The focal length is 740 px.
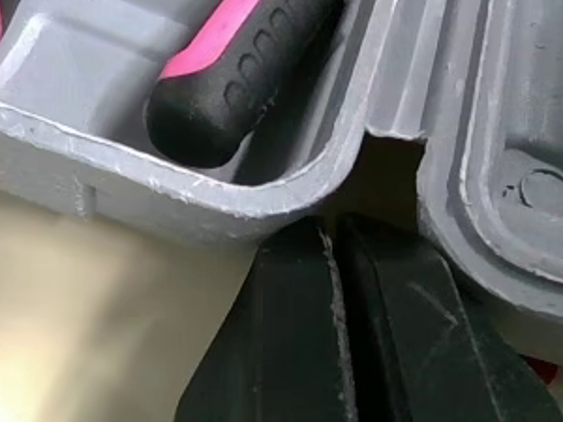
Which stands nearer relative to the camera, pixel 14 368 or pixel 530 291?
pixel 530 291

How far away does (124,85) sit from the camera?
0.332ft

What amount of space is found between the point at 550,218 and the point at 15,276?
0.235 ft

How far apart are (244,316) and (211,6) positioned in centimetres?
5.2

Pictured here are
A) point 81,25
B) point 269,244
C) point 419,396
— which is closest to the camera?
point 419,396

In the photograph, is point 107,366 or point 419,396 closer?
point 419,396

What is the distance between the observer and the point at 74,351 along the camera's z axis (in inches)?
3.97

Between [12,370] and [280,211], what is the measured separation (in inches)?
1.80

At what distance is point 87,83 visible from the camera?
100 millimetres

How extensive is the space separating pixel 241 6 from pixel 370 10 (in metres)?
0.016

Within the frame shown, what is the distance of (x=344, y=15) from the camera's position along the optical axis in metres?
0.099

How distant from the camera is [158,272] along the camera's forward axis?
0.106 metres

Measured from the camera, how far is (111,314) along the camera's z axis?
103 mm

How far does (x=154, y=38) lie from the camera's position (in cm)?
10.6

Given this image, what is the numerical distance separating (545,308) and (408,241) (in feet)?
0.051

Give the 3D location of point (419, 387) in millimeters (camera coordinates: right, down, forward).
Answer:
(11, 14, 62)

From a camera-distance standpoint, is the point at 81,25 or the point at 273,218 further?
the point at 81,25

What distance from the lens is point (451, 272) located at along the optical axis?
3.04 inches

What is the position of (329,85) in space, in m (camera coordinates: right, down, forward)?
(0.006, -0.016, 0.091)

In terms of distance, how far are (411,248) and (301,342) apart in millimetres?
20

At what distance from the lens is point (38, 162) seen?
0.084 metres

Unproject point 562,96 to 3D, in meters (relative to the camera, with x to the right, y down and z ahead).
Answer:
(0.043, -0.017, 0.113)

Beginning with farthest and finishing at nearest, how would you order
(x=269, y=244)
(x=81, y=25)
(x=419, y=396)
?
(x=81, y=25) > (x=269, y=244) > (x=419, y=396)
